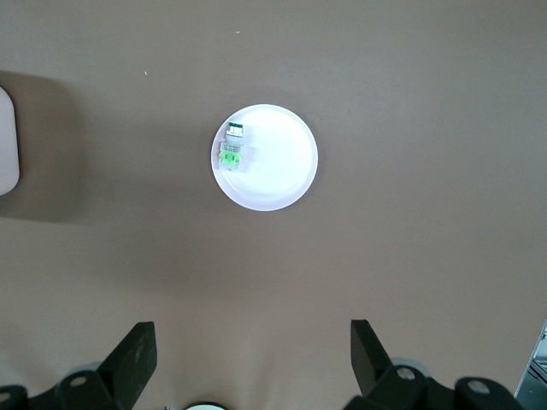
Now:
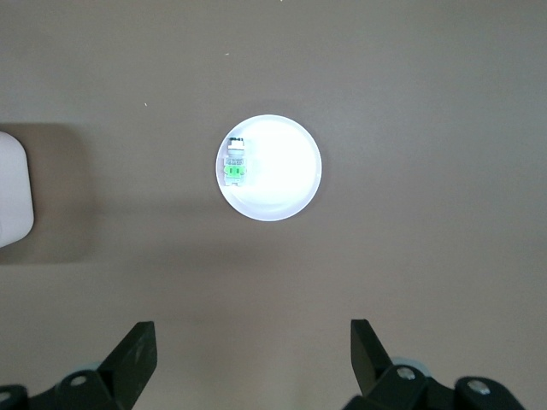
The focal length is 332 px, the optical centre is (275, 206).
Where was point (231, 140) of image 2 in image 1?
[230, 125]
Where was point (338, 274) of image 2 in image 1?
[317, 268]
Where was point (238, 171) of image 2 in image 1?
[234, 158]
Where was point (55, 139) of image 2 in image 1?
[46, 95]
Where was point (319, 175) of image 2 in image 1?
[314, 170]
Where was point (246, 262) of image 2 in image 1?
[230, 245]
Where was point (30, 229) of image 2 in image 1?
[15, 184]
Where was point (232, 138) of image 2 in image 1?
[231, 124]
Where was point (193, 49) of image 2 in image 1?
[203, 20]
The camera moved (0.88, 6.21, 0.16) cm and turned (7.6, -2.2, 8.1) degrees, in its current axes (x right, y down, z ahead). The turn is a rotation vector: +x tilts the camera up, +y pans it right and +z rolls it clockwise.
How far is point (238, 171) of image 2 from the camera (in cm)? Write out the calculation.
Same point in image 1: (234, 158)
Lens distortion: small
With the camera's turn undone = (234, 158) rotated by (-7.6, 2.2, -8.1) degrees = (244, 208)
Parallax in y = 208 - 171 = 37 px
Pixels from centre = 208 - 206 = 2 px
Depth = (focal length × move down - pixels from centre × move ahead) / parallax = (332 × 6.21 - 2 × 0.16) / 37 = (2061.72 - 0.32) / 37 = 2061.4 / 37 = 55.7 cm
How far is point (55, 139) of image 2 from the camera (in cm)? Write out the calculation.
Same point in image 1: (46, 95)
Lens distortion: small
With the camera's turn undone = (46, 95) rotated by (-7.6, 2.2, -8.1) degrees = (61, 174)
Parallax in y = 174 - 139 = 35 px
Pixels from centre = 174 - 206 = -32 px
Depth = (focal length × move down - pixels from centre × move ahead) / parallax = (332 × 6.21 - (-32) × 0.16) / 35 = (2061.72 - (-5.12)) / 35 = 2066.84 / 35 = 59.1 cm
